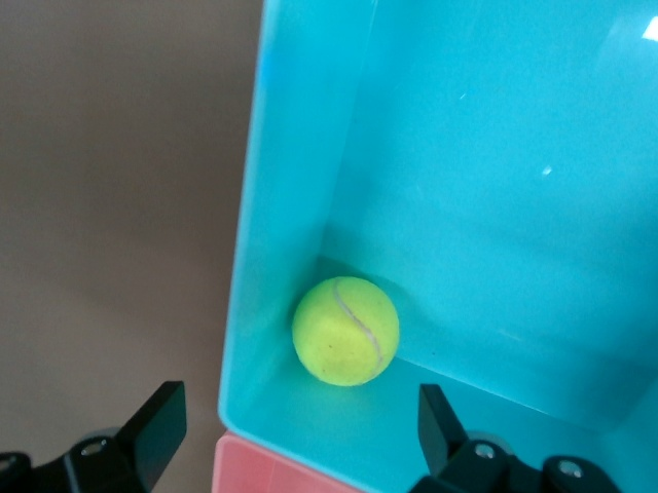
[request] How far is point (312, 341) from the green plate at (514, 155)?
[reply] Not in this picture.
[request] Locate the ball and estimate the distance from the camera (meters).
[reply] (345, 331), 0.22 m
